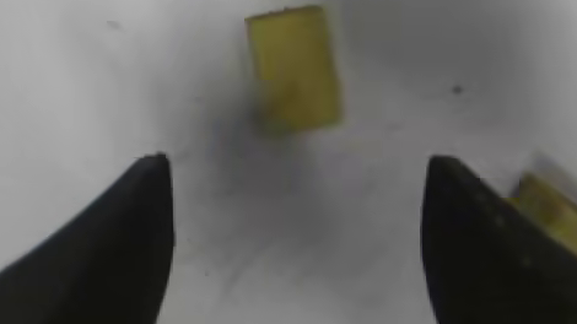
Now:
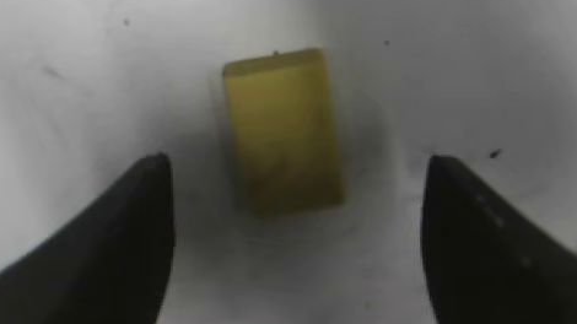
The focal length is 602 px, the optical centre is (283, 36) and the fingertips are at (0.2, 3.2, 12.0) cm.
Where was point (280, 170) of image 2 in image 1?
[289, 99]
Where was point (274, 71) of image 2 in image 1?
[286, 19]
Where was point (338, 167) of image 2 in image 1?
[336, 95]
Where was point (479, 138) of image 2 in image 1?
[446, 75]
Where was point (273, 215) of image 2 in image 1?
[285, 133]
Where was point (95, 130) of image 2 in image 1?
[147, 71]
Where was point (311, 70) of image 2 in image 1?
[314, 22]
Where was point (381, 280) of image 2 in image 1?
[375, 189]
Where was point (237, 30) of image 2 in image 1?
out of view
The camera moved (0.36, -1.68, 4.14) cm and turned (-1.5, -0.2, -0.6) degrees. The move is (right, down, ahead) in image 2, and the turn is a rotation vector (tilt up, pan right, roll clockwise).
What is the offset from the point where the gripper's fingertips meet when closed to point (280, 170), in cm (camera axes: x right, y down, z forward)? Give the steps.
Match in image 1: (289, 99)
Lens distortion: small
With the camera's turn undone = (289, 99) rotated by (1.5, 0.2, 0.6) degrees = (291, 83)
Disparity in y = 83 - 170 = -87 px
Pixels from centre = 83 - 36 = 47 px
Depth = (focal length * move down - pixels from centre * move ahead) / disparity = (602 * (-1.68) - 47 * 4.14) / (-87) = (-1011.36 - 194.58) / (-87) = -1205.94 / (-87) = 13.9 cm
Right of the camera = (x - centre x) * depth / focal length = (280 - 283) * 13.9 / 602 = -0.1 cm
Down from the camera = (y - centre y) * depth / focal length = (170 - 36) * 13.9 / 602 = 3.1 cm
Offset = (right, down, depth) - fingertips = (-0.1, 3.1, 13.9) - (0.2, 3.2, 12.0) = (-0.3, -0.1, 1.9) cm
Between the fingers? no
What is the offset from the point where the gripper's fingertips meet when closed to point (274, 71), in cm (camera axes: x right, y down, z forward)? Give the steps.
Match in image 1: (286, 19)
Lens distortion: small
With the camera's turn undone = (286, 19) rotated by (1.5, 0.2, 0.6) degrees = (288, 3)
Disparity in y = 3 - 71 = -68 px
Pixels from centre = 3 - 36 = -33 px
Depth = (focal length * move down - pixels from centre * move ahead) / disparity = (602 * (-1.68) - (-33) * 4.14) / (-68) = (-1011.36 - (-136.62)) / (-68) = -874.74 / (-68) = 12.9 cm
Right of the camera = (x - centre x) * depth / focal length = (274 - 283) * 12.9 / 602 = -0.2 cm
Down from the camera = (y - centre y) * depth / focal length = (71 - 36) * 12.9 / 602 = 0.8 cm
Offset = (right, down, depth) - fingertips = (-0.2, 0.8, 12.9) - (0.2, 3.2, 12.0) = (-0.4, -2.4, 0.9) cm
Between the fingers? no
